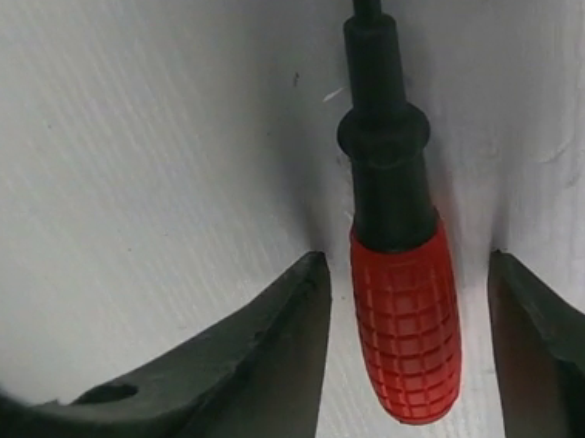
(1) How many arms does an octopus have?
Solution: An octopus has eight arms.
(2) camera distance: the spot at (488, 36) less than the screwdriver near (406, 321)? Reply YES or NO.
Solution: YES
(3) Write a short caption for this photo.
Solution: A tool with a textured handle lies between the open fingers of a gripper.
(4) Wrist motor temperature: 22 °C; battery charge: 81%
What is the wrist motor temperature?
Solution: The wrist motor temperature is 22 °C.
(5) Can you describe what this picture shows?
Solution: A red and black handled tool that looks like a screwdriver rests on a pale surface, with dark gripper fingers on either side of it.
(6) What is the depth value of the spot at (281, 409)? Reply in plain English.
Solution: Estimated at 95 millimetres.
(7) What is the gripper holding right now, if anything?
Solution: Nothing, its fingers are open.
